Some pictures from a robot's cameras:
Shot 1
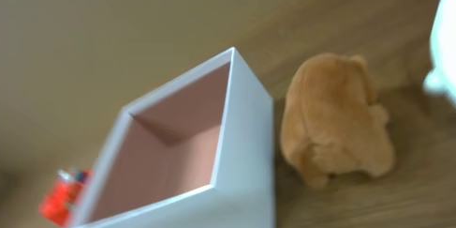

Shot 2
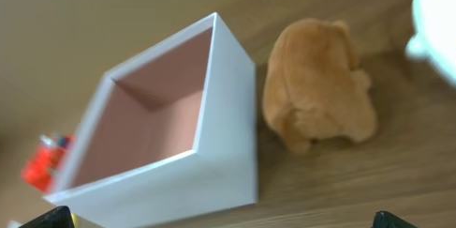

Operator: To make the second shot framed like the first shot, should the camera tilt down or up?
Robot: Up
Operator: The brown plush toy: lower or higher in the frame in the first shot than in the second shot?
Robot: Lower
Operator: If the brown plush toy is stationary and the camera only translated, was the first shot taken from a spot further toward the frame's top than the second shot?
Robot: Yes
